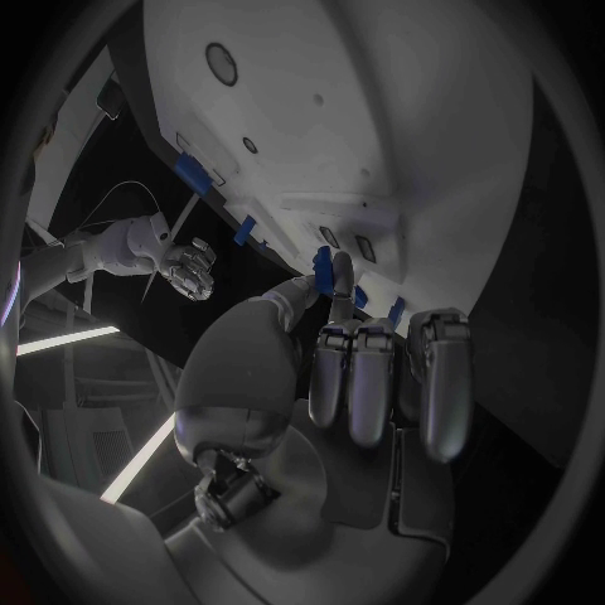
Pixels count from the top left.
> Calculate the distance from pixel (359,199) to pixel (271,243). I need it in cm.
The distance of pixel (359,199) from pixel (271,243) is about 22.0 cm.
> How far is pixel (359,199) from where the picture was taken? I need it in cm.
The camera sees pixel (359,199) at a depth of 9.0 cm.
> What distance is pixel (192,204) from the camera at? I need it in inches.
Pixel (192,204) sits 35.8 in from the camera.
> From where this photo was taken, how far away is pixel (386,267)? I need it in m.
From where the picture was taken, pixel (386,267) is about 0.111 m away.
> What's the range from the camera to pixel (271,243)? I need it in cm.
Pixel (271,243) lies at roughly 28.9 cm from the camera.
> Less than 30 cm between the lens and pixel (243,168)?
Yes
